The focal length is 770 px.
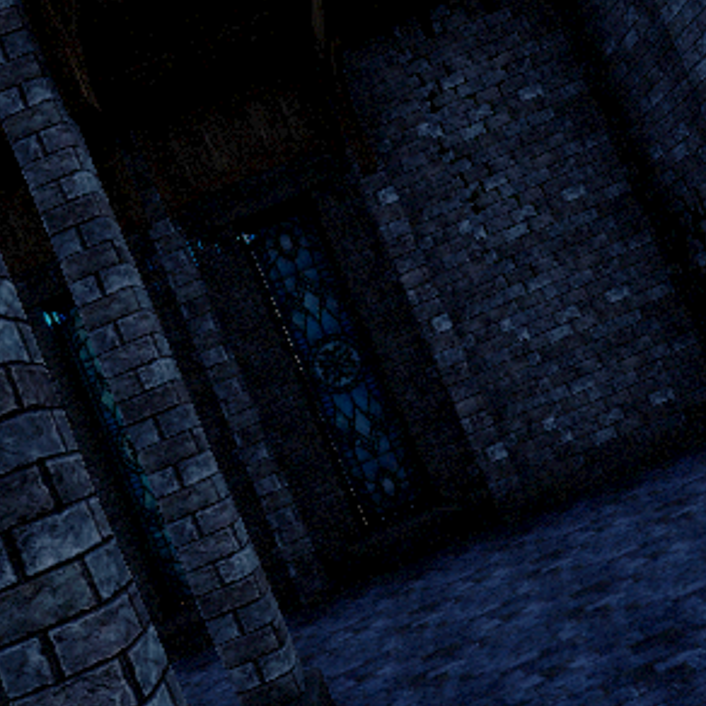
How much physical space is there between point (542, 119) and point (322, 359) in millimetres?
4611

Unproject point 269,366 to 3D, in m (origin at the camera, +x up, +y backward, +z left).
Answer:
(-0.21, -11.04, 1.21)

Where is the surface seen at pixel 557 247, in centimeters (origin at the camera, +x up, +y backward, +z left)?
(146, -1101, -285)

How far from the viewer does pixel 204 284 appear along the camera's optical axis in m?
11.0

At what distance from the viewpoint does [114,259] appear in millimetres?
6097

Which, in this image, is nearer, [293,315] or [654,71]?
[654,71]

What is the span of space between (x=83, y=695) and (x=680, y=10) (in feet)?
27.9

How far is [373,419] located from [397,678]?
187 inches

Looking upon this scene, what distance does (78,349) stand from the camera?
36.9 feet

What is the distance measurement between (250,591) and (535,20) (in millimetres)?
9065

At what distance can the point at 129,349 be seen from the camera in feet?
19.8

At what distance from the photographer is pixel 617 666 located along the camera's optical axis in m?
5.52

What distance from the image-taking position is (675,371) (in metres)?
10.9

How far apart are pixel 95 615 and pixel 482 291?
869 cm

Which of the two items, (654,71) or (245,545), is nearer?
(245,545)

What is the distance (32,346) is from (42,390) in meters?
0.23

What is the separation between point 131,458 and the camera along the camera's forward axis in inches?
439

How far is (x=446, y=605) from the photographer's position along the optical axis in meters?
8.40

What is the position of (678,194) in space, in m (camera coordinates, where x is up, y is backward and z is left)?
(2.06, -10.36, -4.26)

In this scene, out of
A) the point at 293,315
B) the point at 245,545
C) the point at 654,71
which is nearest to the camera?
the point at 245,545

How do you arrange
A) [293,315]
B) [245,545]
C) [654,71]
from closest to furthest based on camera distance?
[245,545], [654,71], [293,315]

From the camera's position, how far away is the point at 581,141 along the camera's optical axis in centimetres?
1111
